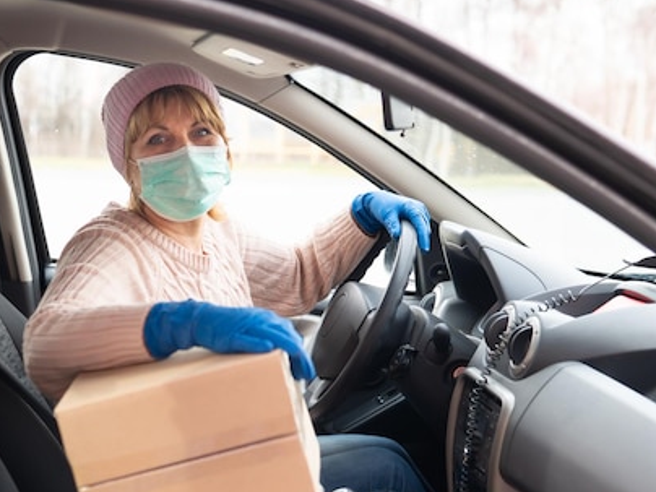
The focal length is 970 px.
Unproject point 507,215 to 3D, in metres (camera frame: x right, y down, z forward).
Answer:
(0.47, -0.08, 2.58)

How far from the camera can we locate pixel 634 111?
7.91 metres

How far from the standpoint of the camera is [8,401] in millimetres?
1904

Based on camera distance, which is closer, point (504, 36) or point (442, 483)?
point (442, 483)

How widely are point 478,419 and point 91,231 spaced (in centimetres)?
85

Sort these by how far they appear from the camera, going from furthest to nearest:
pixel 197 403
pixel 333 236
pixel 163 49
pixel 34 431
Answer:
pixel 163 49 → pixel 333 236 → pixel 34 431 → pixel 197 403

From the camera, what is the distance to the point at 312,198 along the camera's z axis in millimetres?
3156

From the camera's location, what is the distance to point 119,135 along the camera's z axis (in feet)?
6.38

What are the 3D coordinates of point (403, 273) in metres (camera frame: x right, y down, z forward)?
(0.16, 0.06, 2.04)

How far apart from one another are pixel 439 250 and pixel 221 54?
32.2 inches

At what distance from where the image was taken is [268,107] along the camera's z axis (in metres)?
2.79

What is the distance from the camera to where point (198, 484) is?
1219mm

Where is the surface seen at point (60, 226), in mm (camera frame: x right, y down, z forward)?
(-921, -67, 3312)

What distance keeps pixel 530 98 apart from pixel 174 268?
1.01m

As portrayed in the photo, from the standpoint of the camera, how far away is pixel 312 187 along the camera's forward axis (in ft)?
10.3

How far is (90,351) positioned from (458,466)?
947mm

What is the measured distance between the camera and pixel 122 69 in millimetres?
2985

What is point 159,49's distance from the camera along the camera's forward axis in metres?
2.77

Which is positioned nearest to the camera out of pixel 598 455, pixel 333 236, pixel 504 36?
pixel 598 455

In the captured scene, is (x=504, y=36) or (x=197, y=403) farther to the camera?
(x=504, y=36)

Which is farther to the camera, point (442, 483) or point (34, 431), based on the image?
point (442, 483)

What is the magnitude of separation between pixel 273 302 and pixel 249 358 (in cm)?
106

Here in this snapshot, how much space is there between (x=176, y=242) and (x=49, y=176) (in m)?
1.55
